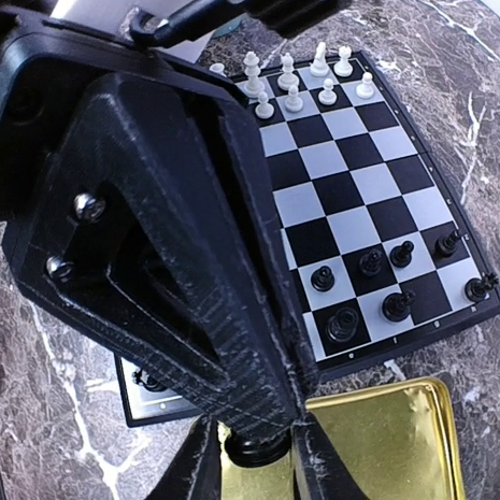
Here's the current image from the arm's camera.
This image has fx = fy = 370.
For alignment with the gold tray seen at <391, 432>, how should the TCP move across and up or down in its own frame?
right 3.6 in, then down 4.7 in

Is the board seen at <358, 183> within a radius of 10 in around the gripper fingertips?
yes

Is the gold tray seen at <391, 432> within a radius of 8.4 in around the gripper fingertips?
yes

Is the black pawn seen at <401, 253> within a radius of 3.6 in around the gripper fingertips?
no

